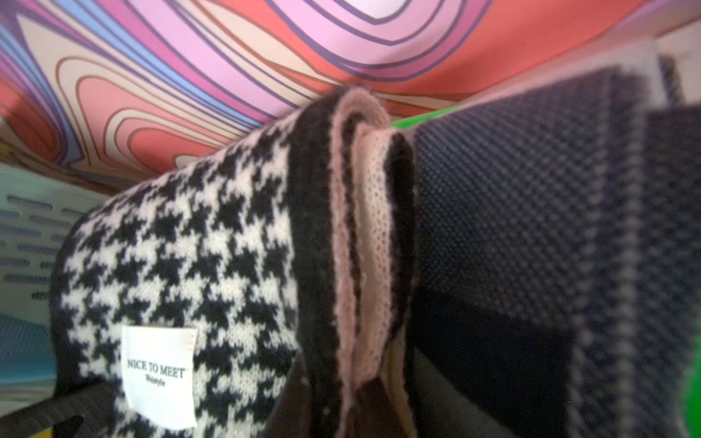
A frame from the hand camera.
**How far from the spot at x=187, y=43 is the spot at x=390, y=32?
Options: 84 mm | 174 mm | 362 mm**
174 mm

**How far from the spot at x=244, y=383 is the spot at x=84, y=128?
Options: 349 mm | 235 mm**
349 mm

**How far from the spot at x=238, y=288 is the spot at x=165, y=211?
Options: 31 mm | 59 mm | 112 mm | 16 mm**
59 mm

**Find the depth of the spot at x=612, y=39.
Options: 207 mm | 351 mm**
207 mm

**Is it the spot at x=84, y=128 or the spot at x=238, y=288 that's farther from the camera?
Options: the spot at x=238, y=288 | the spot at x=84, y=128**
the spot at x=84, y=128

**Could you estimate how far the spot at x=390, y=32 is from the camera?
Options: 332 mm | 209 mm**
209 mm

